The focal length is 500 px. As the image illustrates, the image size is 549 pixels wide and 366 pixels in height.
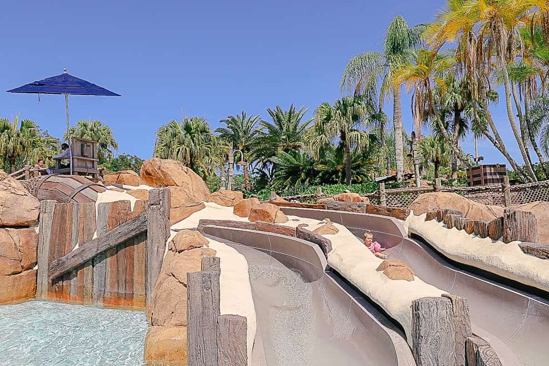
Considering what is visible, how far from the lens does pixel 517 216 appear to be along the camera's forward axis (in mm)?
5977

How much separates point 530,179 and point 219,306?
72.5 feet

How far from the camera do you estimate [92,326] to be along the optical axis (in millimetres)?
7412

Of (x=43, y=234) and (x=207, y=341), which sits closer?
(x=207, y=341)

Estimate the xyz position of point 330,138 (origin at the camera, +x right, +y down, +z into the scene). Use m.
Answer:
(3.56, -2.78, 32.02)

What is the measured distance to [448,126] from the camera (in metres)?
36.0

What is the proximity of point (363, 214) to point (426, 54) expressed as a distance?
16841 mm

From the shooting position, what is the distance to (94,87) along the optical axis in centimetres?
1837

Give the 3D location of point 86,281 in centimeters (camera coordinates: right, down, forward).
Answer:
(-328, 173, 855)

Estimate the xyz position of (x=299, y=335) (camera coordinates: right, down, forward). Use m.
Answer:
(0.29, 1.79, 5.73)

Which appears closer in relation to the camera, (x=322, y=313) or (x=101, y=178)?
(x=322, y=313)

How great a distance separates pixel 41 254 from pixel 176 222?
12.5 feet

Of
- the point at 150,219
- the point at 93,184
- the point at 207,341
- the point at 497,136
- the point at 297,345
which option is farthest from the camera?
the point at 497,136

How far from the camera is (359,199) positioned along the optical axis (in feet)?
55.9

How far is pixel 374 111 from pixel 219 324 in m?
30.3

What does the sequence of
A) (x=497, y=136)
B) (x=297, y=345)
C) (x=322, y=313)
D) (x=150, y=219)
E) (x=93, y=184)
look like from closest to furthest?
1. (x=297, y=345)
2. (x=322, y=313)
3. (x=150, y=219)
4. (x=93, y=184)
5. (x=497, y=136)

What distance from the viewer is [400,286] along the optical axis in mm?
4949

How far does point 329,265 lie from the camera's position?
282 inches

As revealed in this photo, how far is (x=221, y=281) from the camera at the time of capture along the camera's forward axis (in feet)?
20.4

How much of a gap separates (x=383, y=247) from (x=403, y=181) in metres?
19.1

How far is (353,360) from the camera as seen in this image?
4.81m

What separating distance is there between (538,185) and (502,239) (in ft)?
37.8

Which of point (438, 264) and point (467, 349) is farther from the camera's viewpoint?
point (438, 264)
